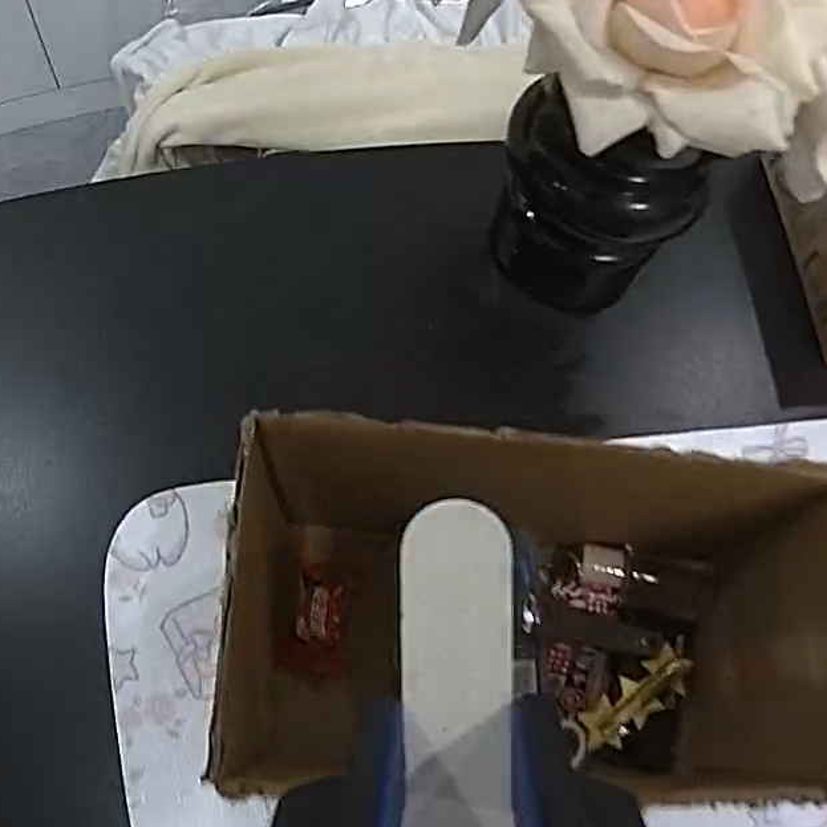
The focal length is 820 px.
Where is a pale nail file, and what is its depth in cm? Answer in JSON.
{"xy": [454, 547], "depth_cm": 12.2}
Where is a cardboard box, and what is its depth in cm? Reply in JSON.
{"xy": [771, 721], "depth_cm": 28.0}
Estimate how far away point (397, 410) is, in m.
0.38
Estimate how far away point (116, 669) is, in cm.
33.0
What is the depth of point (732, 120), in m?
0.20
